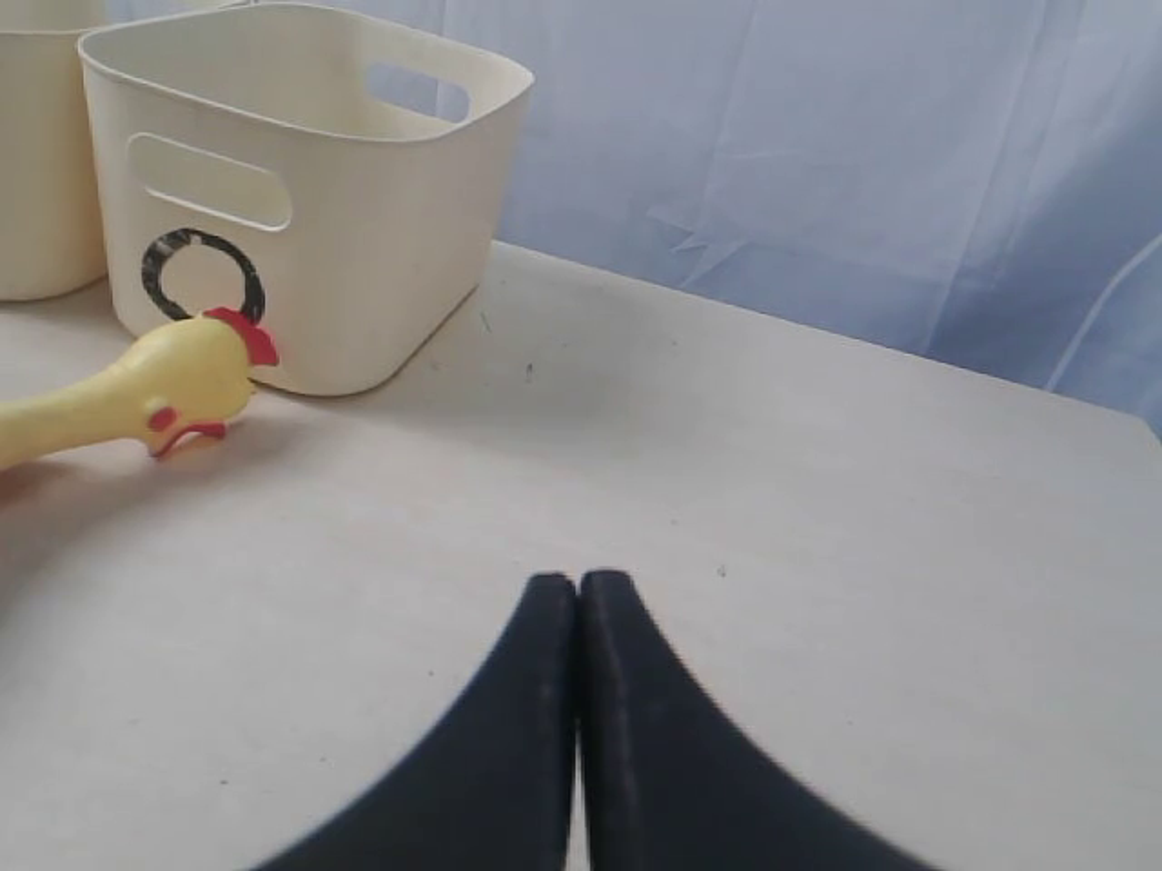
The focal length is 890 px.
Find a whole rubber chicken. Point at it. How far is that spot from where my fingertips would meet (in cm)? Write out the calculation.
Where the fingertips would meet: pixel (575, 635), depth: about 12.0 cm
Whole rubber chicken: pixel (178, 381), depth: about 37.8 cm
Ahead = object depth - fingertip depth = 37.8 - 12.0 = 25.8 cm
Right of the fingertips: about -16.8 cm
Down from the fingertips: about -3.9 cm
Straight-line distance = sqrt(ahead^2 + right^2 + down^2) = sqrt(25.8^2 + (-16.8)^2 + (-3.9)^2) = 31.0 cm
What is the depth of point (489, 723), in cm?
8.0
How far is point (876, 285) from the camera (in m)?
0.762
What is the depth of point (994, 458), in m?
0.551
